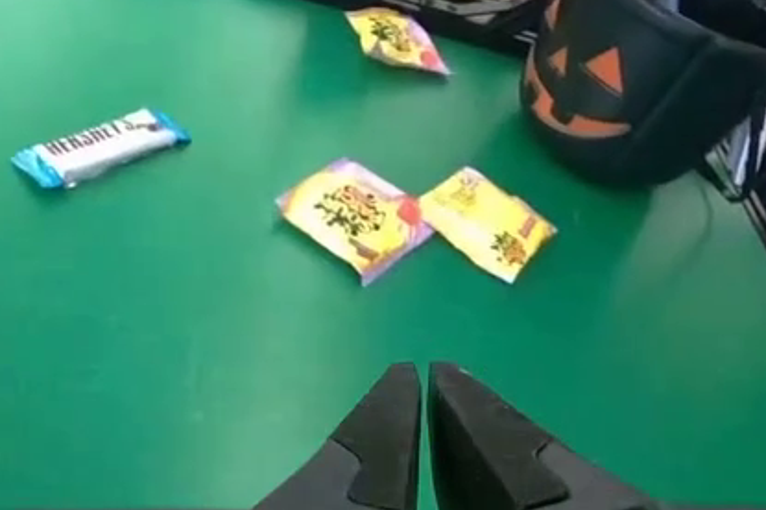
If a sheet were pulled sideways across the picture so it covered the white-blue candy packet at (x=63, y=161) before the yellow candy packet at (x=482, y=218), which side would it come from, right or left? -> left
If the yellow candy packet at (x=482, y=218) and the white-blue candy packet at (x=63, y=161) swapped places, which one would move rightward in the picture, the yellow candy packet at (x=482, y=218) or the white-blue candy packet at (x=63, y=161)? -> the white-blue candy packet
